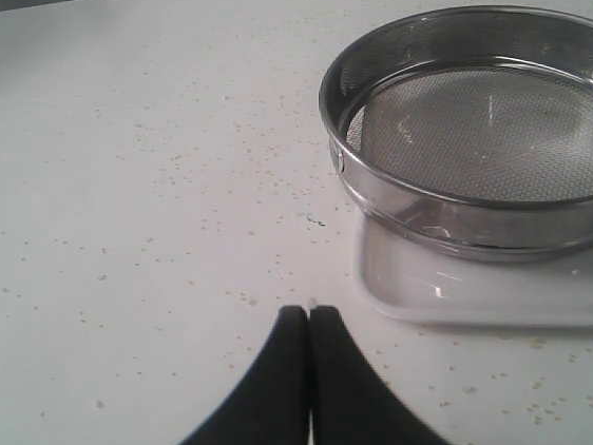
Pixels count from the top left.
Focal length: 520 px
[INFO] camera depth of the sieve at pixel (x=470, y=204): 24.5 centimeters
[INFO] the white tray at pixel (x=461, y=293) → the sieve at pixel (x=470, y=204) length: 5.4 centimeters
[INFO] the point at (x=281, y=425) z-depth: 7.3 centimeters
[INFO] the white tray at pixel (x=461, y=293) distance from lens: 27.3 centimeters
